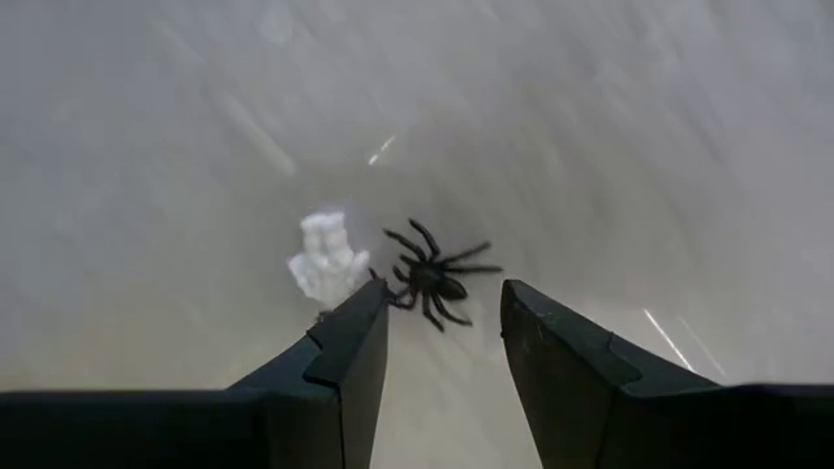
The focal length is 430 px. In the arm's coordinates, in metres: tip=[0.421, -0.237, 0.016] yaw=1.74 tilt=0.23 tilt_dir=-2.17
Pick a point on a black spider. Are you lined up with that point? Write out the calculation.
Black spider: pixel (437, 276)
Spot straight below the gripper: (455, 297)
Offset right in the image: about -0.005 m
Offset up in the image: about 0.006 m
Image right, in the arm's axes = (cos(yaw), sin(yaw)) = (cos(1.74), sin(1.74)) = (-0.168, 0.986)
Image up, in the arm's axes = (-sin(yaw), cos(yaw)) = (-0.986, -0.168)
Move = offset right * image right + offset up * image up = -0.005 * (-0.168, 0.986) + 0.006 * (-0.986, -0.168) = (-0.005, -0.006) m
Goal = tip + move = (0.421, -0.237) + (-0.005, -0.006) = (0.416, -0.243) m
Length of the move = sqrt((-0.005)^2 + (-0.006)^2) = 0.008 m
Lined up (within 0.02 m)? 0.008 < 0.02, so yes
